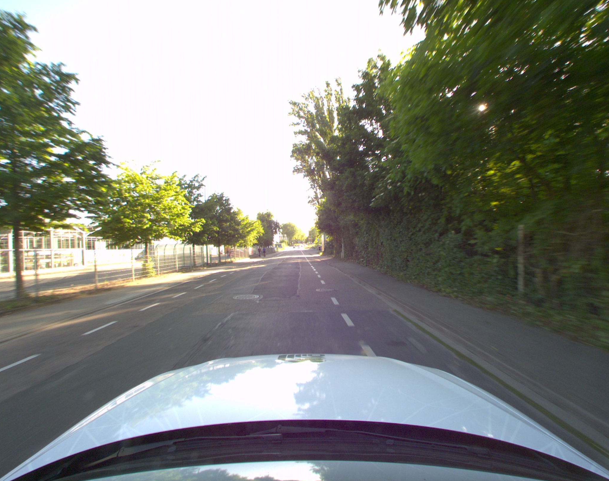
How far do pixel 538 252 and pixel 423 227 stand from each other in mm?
4291

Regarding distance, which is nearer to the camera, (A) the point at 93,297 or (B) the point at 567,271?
(B) the point at 567,271

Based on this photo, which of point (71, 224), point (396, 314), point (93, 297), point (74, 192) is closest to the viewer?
point (396, 314)

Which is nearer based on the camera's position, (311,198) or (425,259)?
(425,259)

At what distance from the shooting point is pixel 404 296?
7.64m

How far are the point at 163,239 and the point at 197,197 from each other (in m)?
6.83

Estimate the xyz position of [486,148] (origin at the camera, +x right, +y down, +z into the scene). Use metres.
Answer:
(3.05, -1.52, 4.92)

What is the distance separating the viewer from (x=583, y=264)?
475 cm

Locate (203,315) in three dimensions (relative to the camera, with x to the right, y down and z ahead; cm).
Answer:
(-227, 166, 639)

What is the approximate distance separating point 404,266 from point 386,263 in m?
2.32

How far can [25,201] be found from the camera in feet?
26.3

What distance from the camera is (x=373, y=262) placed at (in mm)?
16785

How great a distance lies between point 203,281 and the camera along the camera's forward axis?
13343mm

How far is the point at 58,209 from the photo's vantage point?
8742 millimetres

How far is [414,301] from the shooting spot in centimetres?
695

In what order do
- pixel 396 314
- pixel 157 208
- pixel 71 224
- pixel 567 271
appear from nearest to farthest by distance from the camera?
pixel 567 271, pixel 396 314, pixel 71 224, pixel 157 208

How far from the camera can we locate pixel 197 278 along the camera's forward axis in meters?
15.0

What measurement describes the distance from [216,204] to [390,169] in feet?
63.2

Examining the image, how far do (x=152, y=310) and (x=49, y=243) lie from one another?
118 feet

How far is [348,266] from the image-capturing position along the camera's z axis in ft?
59.4

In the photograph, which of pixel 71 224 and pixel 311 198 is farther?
pixel 311 198

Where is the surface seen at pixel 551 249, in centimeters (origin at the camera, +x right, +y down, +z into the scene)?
(480, 17, 571)

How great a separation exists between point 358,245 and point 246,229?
1919cm
